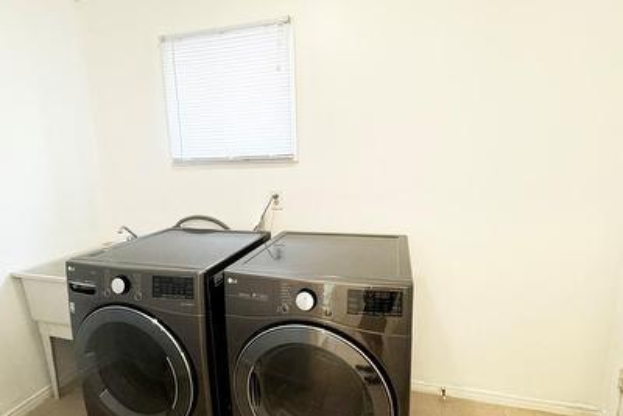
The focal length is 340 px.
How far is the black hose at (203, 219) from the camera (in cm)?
202.3
